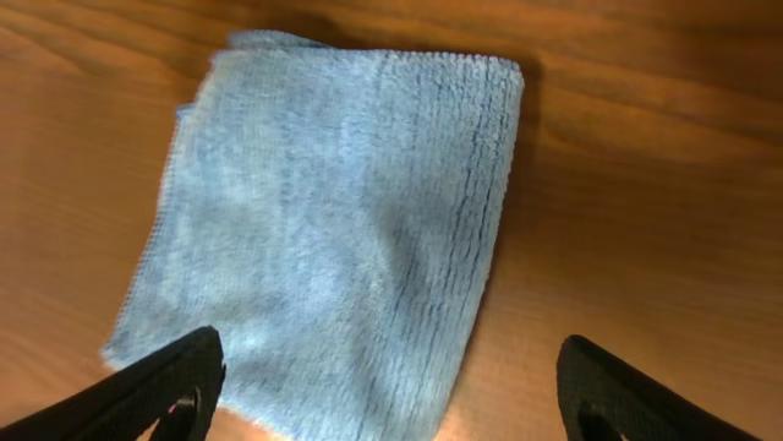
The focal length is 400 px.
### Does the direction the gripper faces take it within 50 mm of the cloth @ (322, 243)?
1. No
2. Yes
2. Yes

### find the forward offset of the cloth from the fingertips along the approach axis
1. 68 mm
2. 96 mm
1. 68 mm

